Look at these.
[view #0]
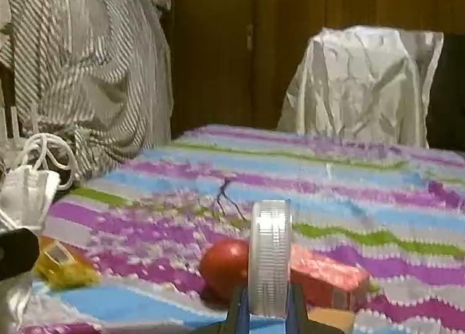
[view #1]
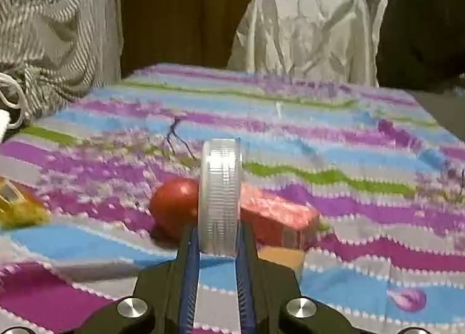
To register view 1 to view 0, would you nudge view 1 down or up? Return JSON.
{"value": "down"}
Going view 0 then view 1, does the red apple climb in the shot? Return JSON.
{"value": "yes"}
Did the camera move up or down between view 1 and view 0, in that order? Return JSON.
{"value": "up"}
